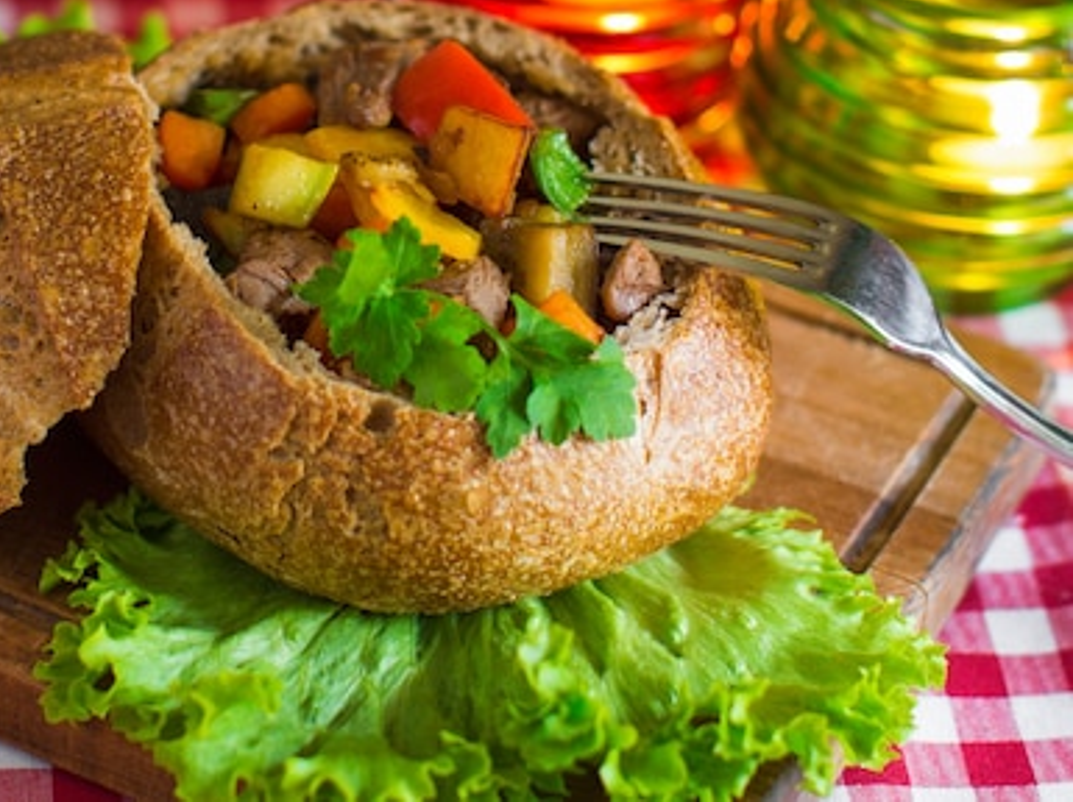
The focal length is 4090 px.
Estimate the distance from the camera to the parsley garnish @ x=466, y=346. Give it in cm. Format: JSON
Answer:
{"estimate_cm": 76.6}
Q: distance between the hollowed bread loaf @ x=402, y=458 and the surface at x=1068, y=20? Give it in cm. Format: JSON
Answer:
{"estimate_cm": 21.0}
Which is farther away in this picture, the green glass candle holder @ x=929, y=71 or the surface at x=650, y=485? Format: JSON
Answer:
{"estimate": "green glass candle holder @ x=929, y=71"}
